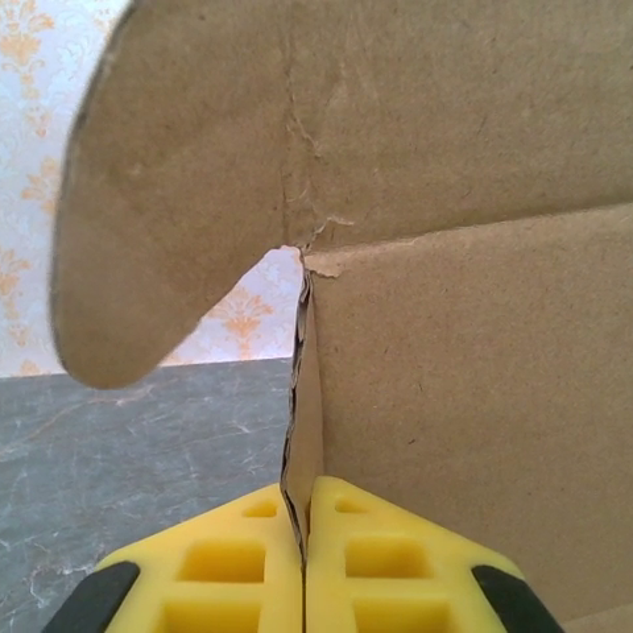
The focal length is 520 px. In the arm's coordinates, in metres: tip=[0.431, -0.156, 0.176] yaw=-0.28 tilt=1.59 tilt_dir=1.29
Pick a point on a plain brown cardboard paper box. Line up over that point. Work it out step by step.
Plain brown cardboard paper box: at (493, 177)
Going straight down, the gripper lands at: (304, 509)
Gap right in the picture ≈ 0.034 m
Gap up in the picture ≈ 0.019 m
Picture right, in the arm's axes = (cos(yaw), sin(yaw)) = (cos(-0.28), sin(-0.28)) = (0.961, -0.276)
Picture up, in the arm's axes = (-sin(yaw), cos(yaw)) = (0.276, 0.961)
Move = gap right × picture right + gap up × picture up = 0.034 × (0.961, -0.276) + 0.019 × (0.276, 0.961) = (0.038, 0.009) m
Target = tip + move = (0.431, -0.156) + (0.038, 0.009) = (0.469, -0.147) m
Distance to move = √(0.038² + 0.009²) = 0.039 m
Already lined up (within 0.02 m)? 0.039 ≥ 0.02, so no
